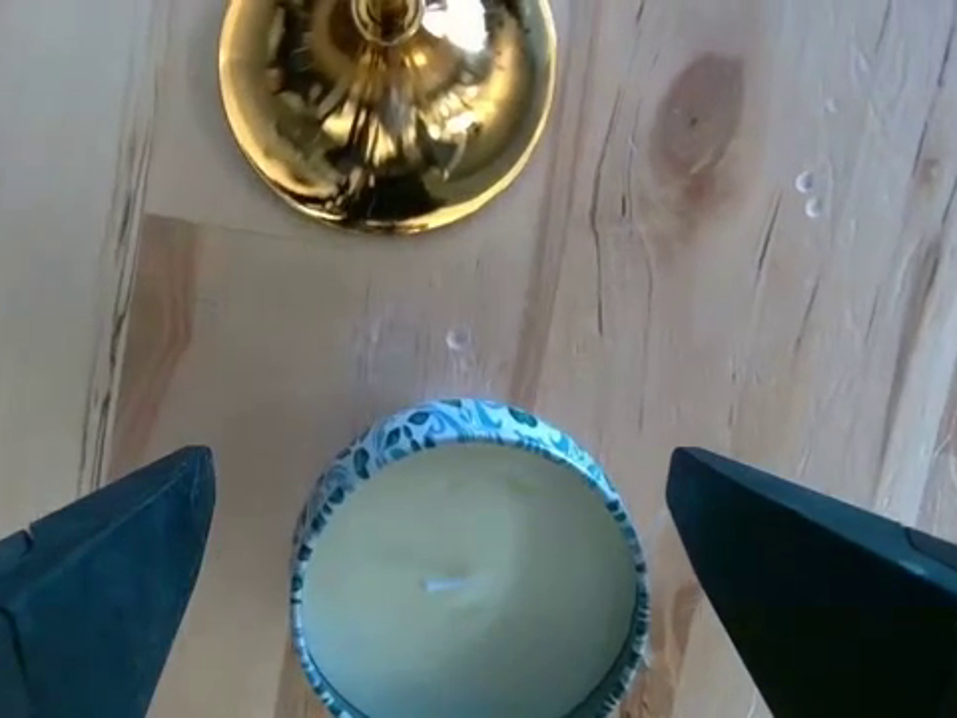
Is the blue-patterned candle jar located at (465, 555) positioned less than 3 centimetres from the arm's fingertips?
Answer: Yes.
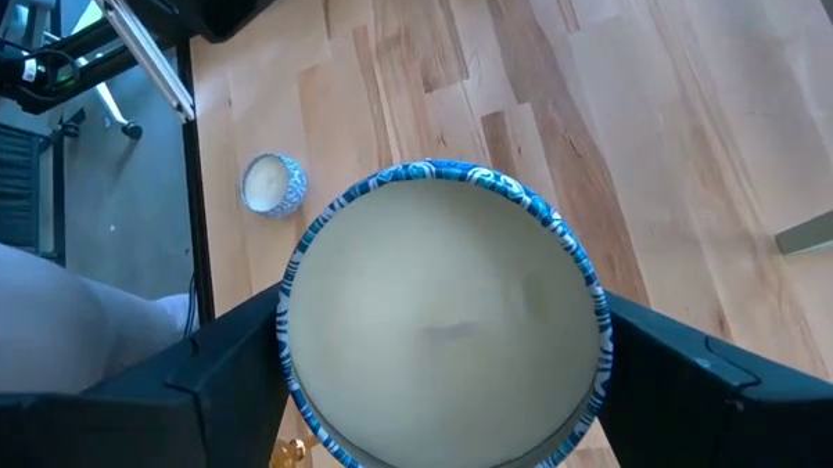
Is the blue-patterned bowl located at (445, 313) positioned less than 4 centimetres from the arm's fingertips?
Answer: Yes.
